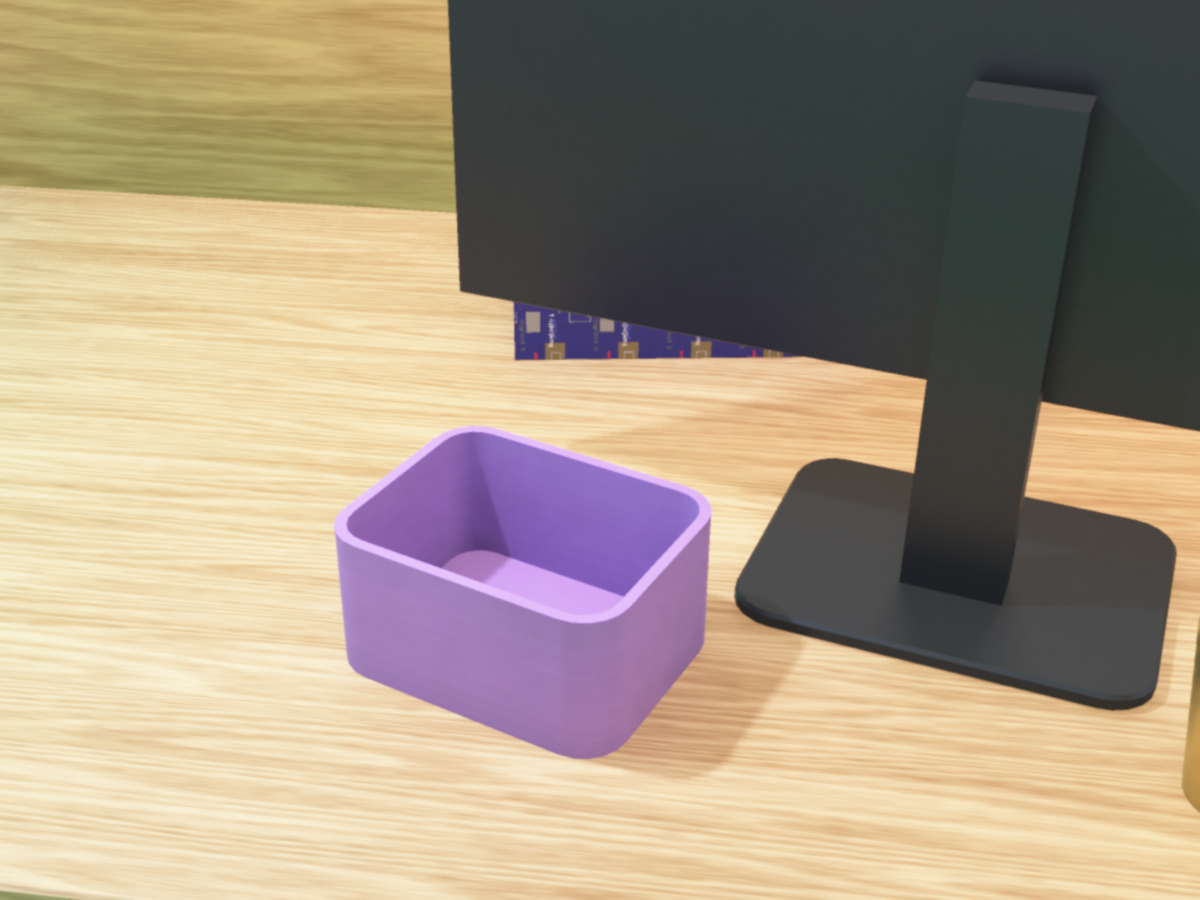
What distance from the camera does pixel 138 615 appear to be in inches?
32.36

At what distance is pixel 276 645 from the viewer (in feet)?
2.629

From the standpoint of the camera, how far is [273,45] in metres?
1.386

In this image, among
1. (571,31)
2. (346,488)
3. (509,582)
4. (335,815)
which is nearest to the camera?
(335,815)

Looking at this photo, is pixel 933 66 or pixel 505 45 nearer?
pixel 933 66

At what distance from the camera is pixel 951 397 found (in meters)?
0.772

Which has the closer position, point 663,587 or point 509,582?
point 663,587

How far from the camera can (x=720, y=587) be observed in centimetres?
84.8

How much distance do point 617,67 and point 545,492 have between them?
8.83 inches

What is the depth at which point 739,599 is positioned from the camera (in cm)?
82.5

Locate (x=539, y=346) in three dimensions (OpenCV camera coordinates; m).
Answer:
(-0.042, -0.071, 1.066)

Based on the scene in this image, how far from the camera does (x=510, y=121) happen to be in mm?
821

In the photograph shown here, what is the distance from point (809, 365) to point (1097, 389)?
31.9cm

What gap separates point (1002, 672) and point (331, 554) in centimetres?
37.0

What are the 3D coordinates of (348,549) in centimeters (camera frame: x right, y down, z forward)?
(-12.1, 4.8, 74.2)

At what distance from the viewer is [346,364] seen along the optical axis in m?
1.065

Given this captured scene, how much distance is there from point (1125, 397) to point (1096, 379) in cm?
1.7
